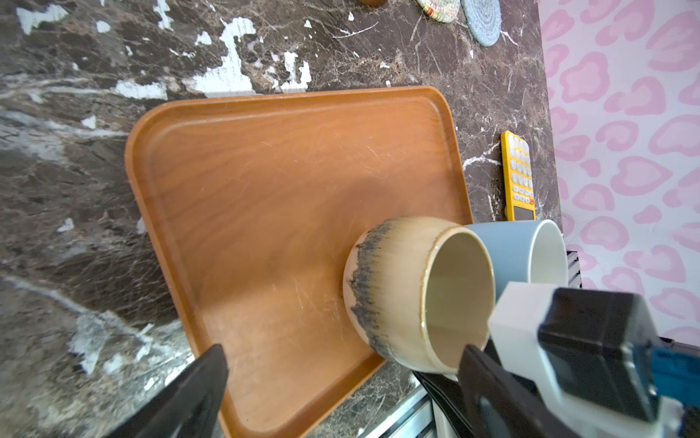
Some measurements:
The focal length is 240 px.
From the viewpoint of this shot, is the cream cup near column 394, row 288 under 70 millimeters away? No.
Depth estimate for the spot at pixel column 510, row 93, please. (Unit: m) It's about 0.415 meters away.
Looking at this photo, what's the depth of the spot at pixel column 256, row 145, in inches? Its depth is about 6.9 inches.
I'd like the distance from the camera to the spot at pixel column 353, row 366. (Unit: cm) Around 21.1 centimeters.
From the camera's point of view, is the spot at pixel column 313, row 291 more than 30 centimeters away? No.
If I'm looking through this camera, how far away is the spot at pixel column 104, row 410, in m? About 0.130 meters.
